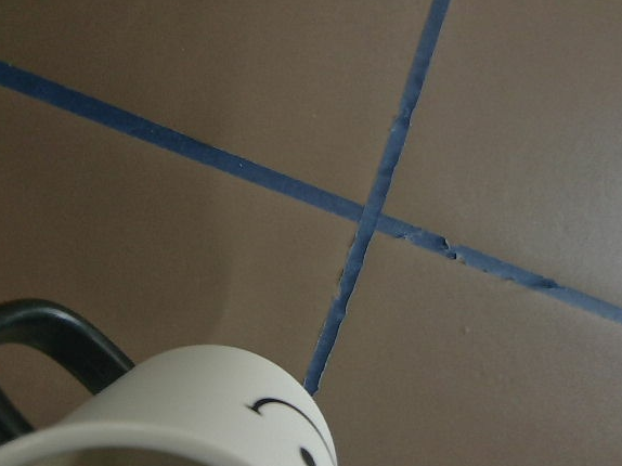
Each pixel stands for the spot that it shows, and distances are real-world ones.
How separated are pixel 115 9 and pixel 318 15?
9.7 cm

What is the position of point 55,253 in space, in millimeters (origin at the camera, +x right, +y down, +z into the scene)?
(-116, 9, 226)

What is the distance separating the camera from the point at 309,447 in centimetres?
11.6

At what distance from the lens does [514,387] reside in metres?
0.31

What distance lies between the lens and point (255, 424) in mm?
102

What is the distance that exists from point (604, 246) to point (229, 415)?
302 mm

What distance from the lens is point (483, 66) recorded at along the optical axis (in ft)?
0.94

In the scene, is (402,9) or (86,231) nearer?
(86,231)

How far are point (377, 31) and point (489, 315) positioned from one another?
0.17 metres

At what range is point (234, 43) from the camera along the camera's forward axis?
24.5 cm

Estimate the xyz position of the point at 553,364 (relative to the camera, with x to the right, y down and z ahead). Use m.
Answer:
(0.150, 0.082, 0.316)

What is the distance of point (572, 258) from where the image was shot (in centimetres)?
31.5

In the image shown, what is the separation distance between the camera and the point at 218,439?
8.9 cm

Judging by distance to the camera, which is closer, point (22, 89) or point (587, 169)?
point (22, 89)

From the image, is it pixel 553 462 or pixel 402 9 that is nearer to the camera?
pixel 402 9

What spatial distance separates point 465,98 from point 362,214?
0.294 feet

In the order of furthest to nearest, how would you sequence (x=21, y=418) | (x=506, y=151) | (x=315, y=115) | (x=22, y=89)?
(x=506, y=151) → (x=315, y=115) → (x=22, y=89) → (x=21, y=418)

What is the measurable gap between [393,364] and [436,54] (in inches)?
6.80

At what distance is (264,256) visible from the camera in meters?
0.26

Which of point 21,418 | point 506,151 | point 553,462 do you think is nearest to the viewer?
point 21,418

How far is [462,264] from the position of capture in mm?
291

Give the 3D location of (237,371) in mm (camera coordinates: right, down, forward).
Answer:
(-18, 35, 127)

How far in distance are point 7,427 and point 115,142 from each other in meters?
0.16
